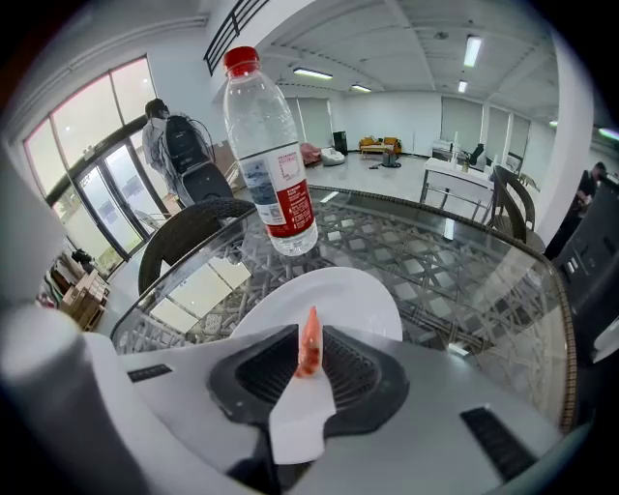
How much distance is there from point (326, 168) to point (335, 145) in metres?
1.68

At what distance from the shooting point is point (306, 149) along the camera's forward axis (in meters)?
4.04

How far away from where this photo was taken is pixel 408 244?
171 millimetres

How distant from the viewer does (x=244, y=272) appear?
20.3 cm

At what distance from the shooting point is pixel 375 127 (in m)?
3.94

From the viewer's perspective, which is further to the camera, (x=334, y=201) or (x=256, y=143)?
(x=334, y=201)

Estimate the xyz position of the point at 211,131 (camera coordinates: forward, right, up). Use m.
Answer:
(2.224, -2.093, 2.560)

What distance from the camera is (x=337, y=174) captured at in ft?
10.91

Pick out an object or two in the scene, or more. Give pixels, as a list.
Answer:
- white plate (372, 296)
- water bottle (275, 156)
- shrimp (310, 343)

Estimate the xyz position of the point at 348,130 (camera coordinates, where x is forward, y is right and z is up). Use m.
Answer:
(4.492, 1.466, 4.638)

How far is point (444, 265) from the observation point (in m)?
0.14

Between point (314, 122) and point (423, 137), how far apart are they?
3.63 meters

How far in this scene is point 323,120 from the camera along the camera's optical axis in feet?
12.96

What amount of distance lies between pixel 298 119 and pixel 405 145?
3.69 m

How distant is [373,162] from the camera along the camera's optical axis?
3.68 m

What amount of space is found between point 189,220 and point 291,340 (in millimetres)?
648

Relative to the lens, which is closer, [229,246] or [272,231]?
[272,231]

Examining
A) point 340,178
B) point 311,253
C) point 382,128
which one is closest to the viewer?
point 311,253
